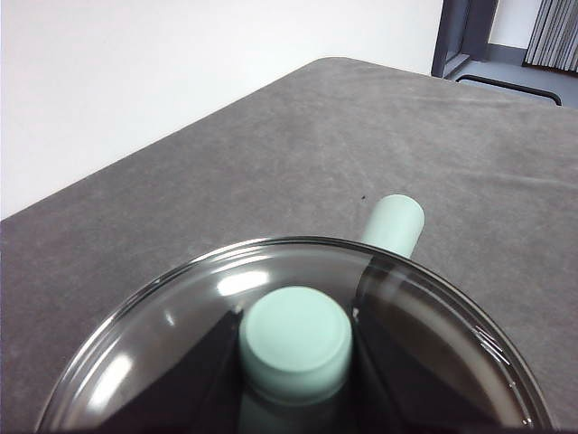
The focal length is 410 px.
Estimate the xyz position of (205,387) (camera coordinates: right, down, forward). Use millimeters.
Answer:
(-18, 33, 80)

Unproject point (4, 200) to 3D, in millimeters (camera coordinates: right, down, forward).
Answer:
(-300, -18, 425)

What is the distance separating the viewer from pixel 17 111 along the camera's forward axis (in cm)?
40.5

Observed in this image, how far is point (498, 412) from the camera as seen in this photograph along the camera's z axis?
137 millimetres

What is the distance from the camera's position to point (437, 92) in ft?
2.18

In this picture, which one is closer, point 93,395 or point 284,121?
point 93,395

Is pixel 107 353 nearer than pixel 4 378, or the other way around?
pixel 107 353

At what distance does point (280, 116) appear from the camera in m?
0.61

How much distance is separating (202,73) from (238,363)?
0.54m

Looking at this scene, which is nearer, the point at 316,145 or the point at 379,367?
the point at 379,367

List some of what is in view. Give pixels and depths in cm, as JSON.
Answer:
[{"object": "lid", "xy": [181, 335], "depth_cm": 16.1}]

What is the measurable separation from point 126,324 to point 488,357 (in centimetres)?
13.4

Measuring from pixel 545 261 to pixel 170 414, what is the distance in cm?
39.3

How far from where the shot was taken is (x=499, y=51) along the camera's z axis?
2.95 meters

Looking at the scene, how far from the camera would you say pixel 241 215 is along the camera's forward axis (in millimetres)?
431

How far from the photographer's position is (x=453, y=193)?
1.501 feet

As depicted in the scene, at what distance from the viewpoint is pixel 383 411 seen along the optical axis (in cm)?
8.1

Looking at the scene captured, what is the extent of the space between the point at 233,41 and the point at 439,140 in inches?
12.78
